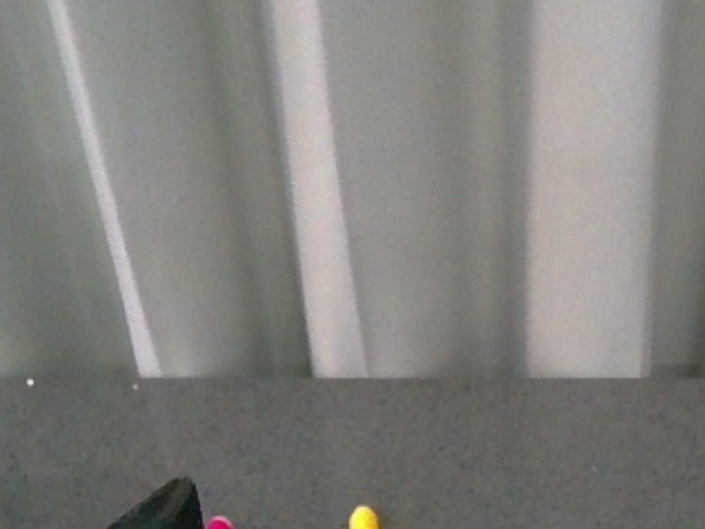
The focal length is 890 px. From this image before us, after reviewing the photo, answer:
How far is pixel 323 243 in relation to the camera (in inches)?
24.84

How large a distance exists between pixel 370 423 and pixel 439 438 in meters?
0.052

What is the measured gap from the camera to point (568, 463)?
0.546m

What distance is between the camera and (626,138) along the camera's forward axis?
0.553 meters

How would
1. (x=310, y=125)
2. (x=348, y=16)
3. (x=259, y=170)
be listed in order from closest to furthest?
(x=348, y=16), (x=310, y=125), (x=259, y=170)

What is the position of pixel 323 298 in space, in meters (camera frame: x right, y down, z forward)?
(-0.020, 0.026, 0.655)

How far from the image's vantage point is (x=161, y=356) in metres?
0.684

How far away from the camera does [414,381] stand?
2.136 feet

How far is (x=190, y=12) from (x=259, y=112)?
7.8 cm

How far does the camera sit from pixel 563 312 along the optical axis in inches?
24.85

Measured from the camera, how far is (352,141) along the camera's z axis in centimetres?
58.5

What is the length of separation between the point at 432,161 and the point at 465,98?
4.8cm

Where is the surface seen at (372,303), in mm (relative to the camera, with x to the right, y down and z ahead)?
(16, 29, 648)

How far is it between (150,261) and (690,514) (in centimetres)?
40.1

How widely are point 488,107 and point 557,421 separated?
22.2 cm

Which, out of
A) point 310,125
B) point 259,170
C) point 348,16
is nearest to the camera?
point 348,16

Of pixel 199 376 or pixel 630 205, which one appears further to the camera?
pixel 199 376

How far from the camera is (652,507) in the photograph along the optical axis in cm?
50.1

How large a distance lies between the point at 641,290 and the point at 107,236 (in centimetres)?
37.6

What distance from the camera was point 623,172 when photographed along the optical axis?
564mm

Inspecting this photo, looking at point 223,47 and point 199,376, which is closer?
point 223,47

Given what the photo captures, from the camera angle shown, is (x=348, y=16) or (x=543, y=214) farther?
(x=543, y=214)

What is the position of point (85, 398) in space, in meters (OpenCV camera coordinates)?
(-0.191, 0.098, 0.669)
